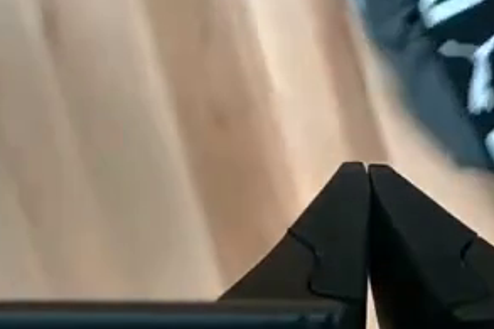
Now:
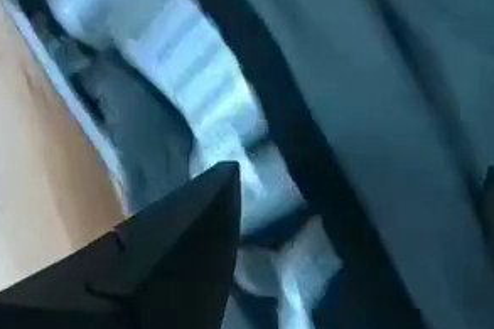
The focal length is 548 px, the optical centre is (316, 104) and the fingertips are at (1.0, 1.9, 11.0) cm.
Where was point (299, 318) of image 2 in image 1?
[481, 66]
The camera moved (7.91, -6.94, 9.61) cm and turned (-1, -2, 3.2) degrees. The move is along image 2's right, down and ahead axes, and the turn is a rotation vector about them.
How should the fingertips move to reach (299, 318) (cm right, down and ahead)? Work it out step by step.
In image 1: (481, 66)
Lens distortion: small
Without the rotation = (481, 66) rotated by (1, 2, -3.2) degrees = (500, 46)
Shift in y = 46 − 318 = -272 px
Pixels from centre = 46 − 104 = -58 px
Depth = (focal length × move down − pixels from centre × move ahead) ÷ shift = (548 × (-6.94) − (-58) × 9.61) ÷ (-272) = (-3803.12 − (-557.38)) ÷ (-272) = -3245.74 ÷ (-272) = 11.9 cm
Right of the camera = (x − centre x) × depth ÷ focal length = (299 − 316) × 11.9 ÷ 548 = -0.4 cm
Down from the camera = (y − centre y) × depth ÷ focal length = (318 − 104) × 11.9 ÷ 548 = 4.6 cm
Offset = (right, down, depth) − fingertips = (-0.4, 4.6, 11.9) − (1.0, 1.9, 11.0) = (-1.4, 2.7, 0.9) cm
Would the fingertips close on that exact spot? no
